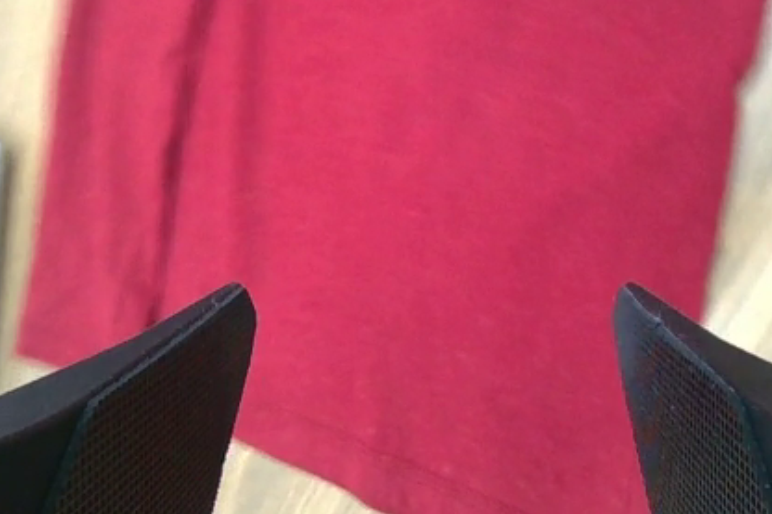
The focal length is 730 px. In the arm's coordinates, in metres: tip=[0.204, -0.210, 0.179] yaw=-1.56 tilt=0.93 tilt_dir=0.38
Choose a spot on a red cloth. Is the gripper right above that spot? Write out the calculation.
Red cloth: at (414, 23)
Spot straight below the gripper: (616, 241)
Error right in the picture ≈ -0.091 m
Error up in the picture ≈ 0.096 m
Picture right, in the arm's axes = (cos(yaw), sin(yaw)) = (cos(-1.56), sin(-1.56)) = (0.011, -1.000)
Picture up, in the arm's axes = (-sin(yaw), cos(yaw)) = (1.000, 0.011)
Move = error right × picture right + error up × picture up = -0.091 × (0.011, -1.000) + 0.096 × (1.000, 0.011) = (0.095, 0.092) m
Goal = tip + move = (0.204, -0.210) + (0.095, 0.092) = (0.299, -0.118) m
Distance to move = √(0.095² + 0.092²) = 0.132 m
Lined up (within 0.02 m)? 0.132 ≥ 0.02, so no
